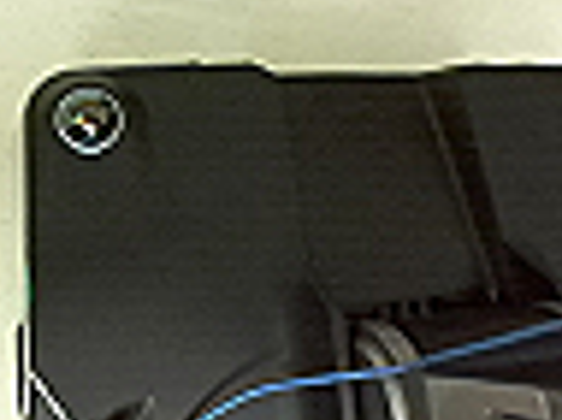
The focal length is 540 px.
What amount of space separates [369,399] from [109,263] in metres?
0.214

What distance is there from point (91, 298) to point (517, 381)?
0.289 metres

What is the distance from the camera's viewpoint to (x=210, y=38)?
2.491 feet

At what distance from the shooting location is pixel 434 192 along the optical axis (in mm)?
539

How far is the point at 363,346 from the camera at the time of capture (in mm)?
380

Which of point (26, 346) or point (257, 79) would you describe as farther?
point (257, 79)

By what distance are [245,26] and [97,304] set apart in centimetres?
49.3

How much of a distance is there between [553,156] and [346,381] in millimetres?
334

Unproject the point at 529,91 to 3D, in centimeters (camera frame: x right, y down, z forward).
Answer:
(25.1, -12.1, 56.8)

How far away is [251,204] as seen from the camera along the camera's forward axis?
0.448 m

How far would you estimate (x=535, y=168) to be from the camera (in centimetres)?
54.4

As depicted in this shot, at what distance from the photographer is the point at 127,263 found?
413 mm

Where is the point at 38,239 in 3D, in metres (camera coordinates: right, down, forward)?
(-0.188, 0.023, 0.400)

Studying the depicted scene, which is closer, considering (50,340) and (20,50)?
(50,340)

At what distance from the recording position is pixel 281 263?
0.438 metres

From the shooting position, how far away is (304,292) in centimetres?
43.3

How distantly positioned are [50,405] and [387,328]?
248mm

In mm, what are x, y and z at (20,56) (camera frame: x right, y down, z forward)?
(-360, -213, 707)

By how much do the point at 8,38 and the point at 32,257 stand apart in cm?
44.7

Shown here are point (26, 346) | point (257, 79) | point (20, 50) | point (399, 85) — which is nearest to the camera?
point (26, 346)

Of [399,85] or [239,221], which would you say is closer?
[239,221]

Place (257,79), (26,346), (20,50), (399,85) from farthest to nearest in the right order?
(20,50), (399,85), (257,79), (26,346)

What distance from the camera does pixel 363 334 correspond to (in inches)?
15.22
